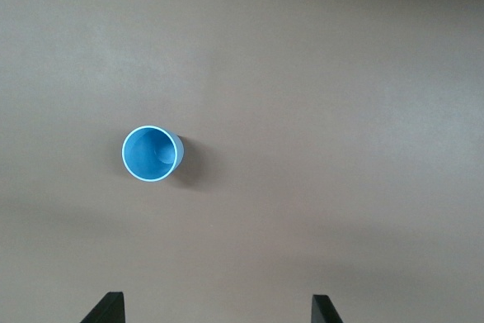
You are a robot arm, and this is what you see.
In the wrist view, how should the gripper be shifted to sit in line with the cup? Answer in inches. left 5.4 in; up 2.9 in
What distance separates the cup from the camera? Answer in inches. 21.5 in
